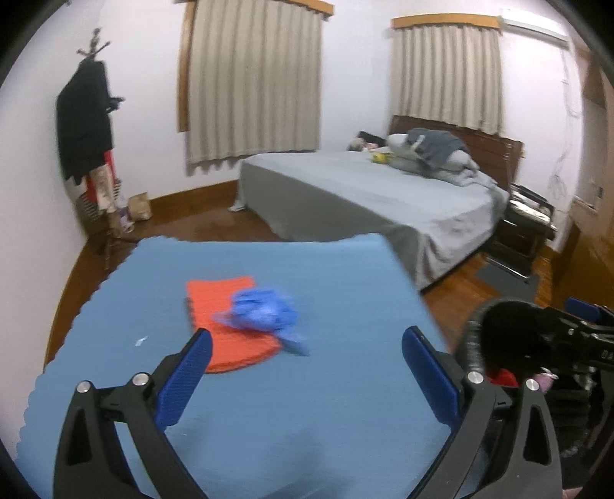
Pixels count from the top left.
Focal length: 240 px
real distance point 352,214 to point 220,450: 949 millimetres
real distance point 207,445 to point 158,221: 2209 millimetres
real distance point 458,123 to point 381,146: 1131 millimetres
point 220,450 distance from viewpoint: 155 millimetres
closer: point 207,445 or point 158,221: point 207,445
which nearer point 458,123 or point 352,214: point 352,214
